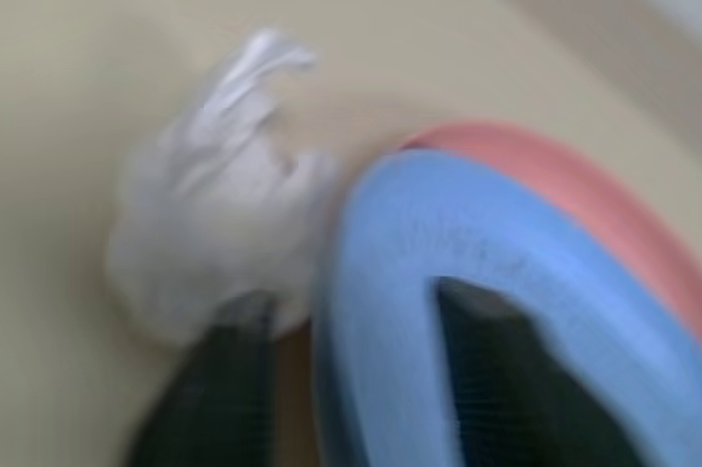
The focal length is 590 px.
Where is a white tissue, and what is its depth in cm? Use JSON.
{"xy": [220, 215], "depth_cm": 12.7}
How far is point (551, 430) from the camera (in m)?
0.066
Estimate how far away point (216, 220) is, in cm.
12.6
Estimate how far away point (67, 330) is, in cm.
12.9
